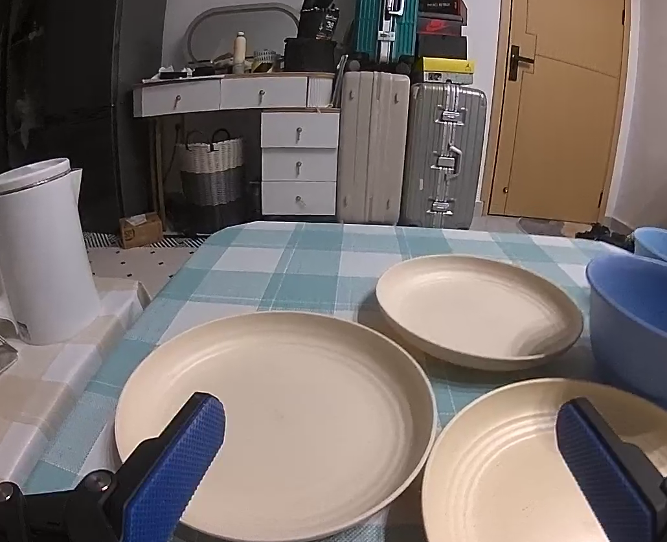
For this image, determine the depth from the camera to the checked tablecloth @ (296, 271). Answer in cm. 53.2 cm
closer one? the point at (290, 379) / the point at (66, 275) the point at (290, 379)
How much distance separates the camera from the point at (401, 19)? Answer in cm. 183.9 cm
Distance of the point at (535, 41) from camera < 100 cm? no
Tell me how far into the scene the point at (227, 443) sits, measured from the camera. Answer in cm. 25.8 cm
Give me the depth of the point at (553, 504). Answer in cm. 19.1 cm
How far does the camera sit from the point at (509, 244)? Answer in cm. 66.2 cm
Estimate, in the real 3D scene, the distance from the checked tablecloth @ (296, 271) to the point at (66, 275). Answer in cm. 37.2 cm
